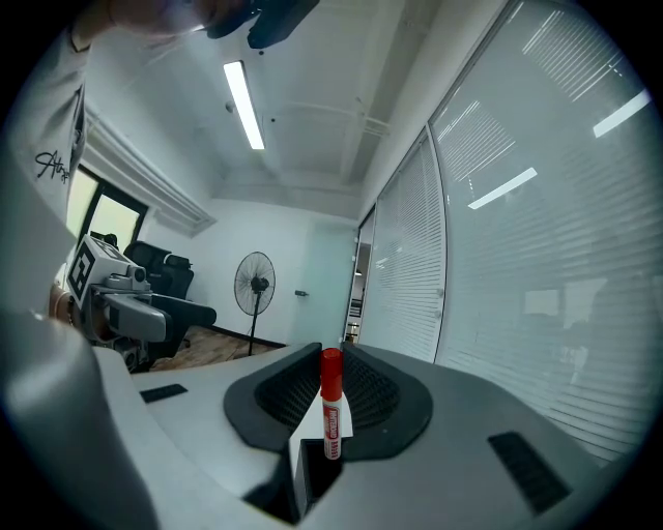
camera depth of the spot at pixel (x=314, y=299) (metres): 2.5
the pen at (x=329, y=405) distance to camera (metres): 0.1
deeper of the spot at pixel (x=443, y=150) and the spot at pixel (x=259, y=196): spot at pixel (x=259, y=196)
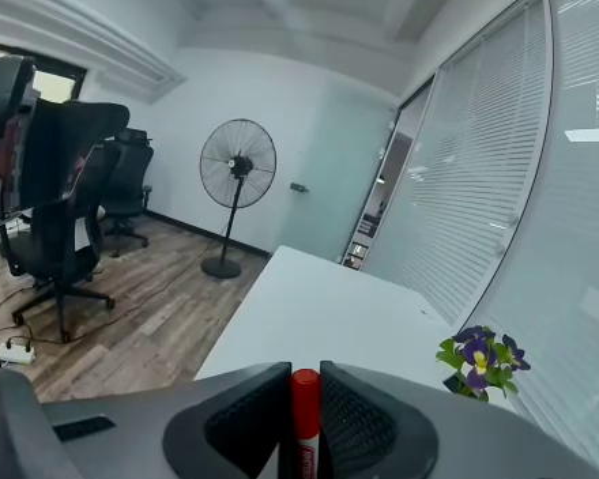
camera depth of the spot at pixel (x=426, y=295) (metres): 0.7
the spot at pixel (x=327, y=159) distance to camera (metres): 2.3
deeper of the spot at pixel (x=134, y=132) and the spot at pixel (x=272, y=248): spot at pixel (x=272, y=248)
